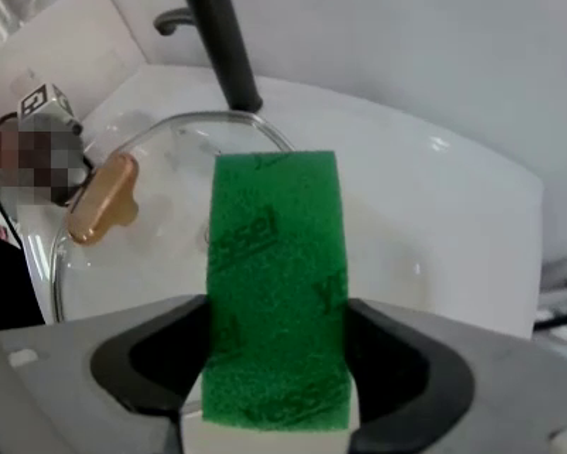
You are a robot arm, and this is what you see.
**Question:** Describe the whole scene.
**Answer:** A gripper with dark fingertips holds a green rectangular sponge with dark printed lettering over a white basin. Behind it are a clear glass lid with a brownish handle and a black faucet. At the left there is a small block with a black-and-white marker, next to a pixelated area.

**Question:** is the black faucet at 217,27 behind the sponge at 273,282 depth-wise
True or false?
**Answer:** True.

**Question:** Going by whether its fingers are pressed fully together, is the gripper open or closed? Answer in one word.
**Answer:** Open

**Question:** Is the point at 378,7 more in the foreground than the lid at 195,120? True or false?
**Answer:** True.

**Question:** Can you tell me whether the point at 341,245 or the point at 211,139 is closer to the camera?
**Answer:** point at 341,245

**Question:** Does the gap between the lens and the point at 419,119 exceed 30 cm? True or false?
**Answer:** False.

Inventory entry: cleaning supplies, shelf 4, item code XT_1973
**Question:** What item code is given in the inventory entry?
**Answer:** XT_1973

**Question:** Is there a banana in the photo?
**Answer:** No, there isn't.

